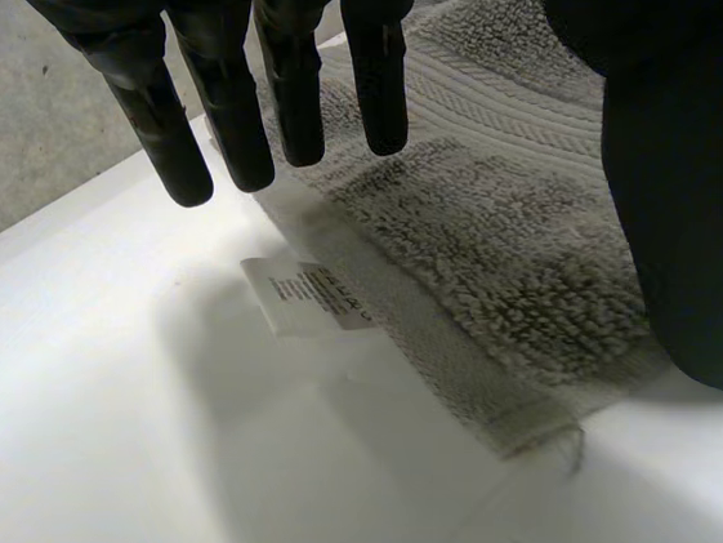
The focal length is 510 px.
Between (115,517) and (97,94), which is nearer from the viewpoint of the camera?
(115,517)

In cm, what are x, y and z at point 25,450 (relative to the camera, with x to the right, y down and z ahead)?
(-17.3, 9.3, 26.3)

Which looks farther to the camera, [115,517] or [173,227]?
[173,227]

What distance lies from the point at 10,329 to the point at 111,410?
136mm

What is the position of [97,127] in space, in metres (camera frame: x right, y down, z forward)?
(-0.260, -0.142, 0.512)

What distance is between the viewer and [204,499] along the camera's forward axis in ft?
0.694

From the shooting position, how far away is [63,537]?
220 millimetres

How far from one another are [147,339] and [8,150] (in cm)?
31.1

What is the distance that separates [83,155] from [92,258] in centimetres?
17.9

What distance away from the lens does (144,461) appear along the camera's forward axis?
236 millimetres

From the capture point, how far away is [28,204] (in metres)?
0.499

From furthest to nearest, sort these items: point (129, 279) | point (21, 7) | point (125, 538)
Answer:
point (21, 7) → point (129, 279) → point (125, 538)

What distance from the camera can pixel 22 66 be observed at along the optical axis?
47.0 cm

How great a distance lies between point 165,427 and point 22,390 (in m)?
0.114

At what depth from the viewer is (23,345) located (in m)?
0.329

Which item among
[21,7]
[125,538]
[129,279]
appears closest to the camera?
[125,538]

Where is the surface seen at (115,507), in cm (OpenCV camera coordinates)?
(-10.9, 10.4, 22.3)

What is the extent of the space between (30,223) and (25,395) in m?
0.241

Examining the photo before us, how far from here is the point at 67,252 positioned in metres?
0.407

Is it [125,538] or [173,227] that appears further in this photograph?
[173,227]

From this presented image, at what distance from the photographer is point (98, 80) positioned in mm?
502

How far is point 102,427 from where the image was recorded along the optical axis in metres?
0.259

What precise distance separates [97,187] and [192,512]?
38.2cm
